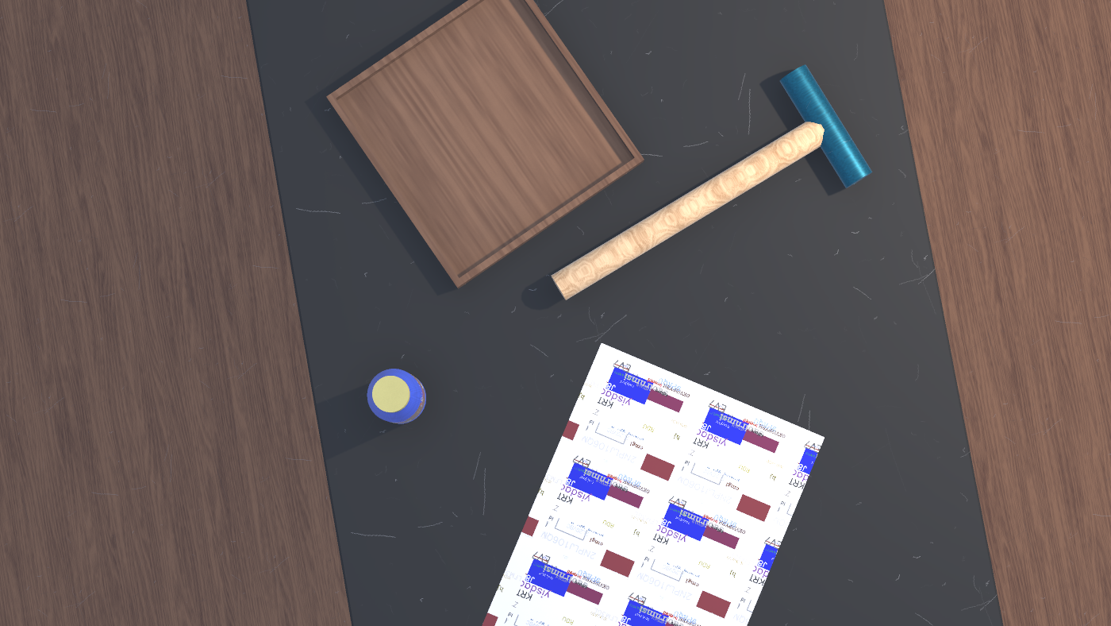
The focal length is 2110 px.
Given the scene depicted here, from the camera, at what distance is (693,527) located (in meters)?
1.823

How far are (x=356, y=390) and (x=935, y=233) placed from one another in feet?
3.046

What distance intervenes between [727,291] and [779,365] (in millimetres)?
79

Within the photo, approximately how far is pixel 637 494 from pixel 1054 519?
0.835 meters

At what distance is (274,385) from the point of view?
8.172 ft

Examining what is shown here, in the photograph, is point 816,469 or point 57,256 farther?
point 57,256

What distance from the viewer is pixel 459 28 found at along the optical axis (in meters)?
1.852

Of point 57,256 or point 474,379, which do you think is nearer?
point 474,379

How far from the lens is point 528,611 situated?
181.8 cm

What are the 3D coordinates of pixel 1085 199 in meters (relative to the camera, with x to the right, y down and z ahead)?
(0.629, -0.134, 2.504)

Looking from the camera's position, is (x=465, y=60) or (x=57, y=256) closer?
(x=465, y=60)

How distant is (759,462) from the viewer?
1827mm

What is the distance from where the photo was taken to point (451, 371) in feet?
6.016

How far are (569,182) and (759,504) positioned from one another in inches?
12.76

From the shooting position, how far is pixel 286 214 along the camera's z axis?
6.049 ft

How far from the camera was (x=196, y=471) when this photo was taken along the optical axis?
248.4cm

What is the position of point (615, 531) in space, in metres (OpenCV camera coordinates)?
(0.052, 0.188, 1.823)
